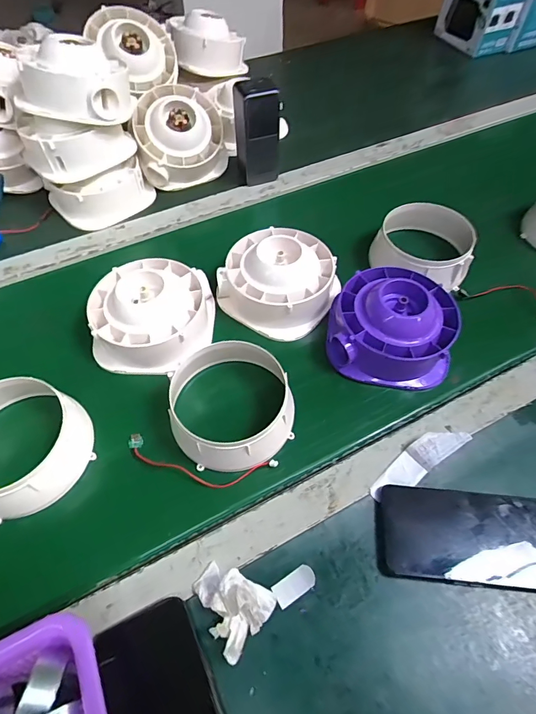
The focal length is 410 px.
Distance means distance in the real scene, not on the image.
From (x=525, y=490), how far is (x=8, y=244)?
2.296ft

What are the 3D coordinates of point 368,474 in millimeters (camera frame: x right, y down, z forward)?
(95, 111, 385)

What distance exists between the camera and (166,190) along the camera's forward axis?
25.38 inches

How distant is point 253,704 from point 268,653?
1.25 inches

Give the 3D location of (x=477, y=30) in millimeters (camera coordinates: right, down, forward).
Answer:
(405, -631, 783)

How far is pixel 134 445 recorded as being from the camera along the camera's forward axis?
413mm

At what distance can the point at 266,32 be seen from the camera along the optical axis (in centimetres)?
189.5

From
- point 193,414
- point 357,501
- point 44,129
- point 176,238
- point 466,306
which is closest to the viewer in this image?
point 357,501

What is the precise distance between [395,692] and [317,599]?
79 mm

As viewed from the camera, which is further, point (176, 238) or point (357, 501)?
point (176, 238)

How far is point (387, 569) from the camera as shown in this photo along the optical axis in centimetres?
34.4

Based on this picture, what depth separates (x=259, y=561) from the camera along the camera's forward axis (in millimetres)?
349

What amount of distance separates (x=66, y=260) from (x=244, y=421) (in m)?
0.339

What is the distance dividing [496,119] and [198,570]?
39.03 inches

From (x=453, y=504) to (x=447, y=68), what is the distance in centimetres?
94.9

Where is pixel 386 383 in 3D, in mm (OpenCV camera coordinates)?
(132, 29, 451)

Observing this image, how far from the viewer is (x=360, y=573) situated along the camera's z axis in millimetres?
346

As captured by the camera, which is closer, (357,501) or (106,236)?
(357,501)

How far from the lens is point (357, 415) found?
504 mm

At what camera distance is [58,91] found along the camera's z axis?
0.486m

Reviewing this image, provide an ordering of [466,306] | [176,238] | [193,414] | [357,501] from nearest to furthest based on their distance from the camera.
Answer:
[357,501] < [193,414] < [466,306] < [176,238]

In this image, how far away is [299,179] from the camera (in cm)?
65.8
